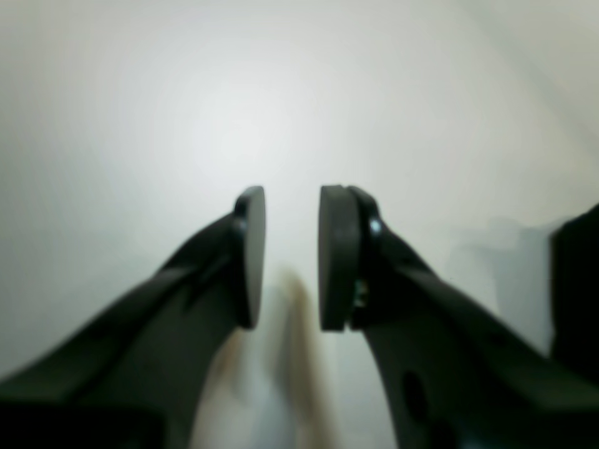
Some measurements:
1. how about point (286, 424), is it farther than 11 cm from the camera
Yep
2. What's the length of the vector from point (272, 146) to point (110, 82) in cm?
8.7 cm
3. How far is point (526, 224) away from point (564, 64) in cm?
12.1 cm
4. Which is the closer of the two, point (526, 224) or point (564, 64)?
Point (526, 224)
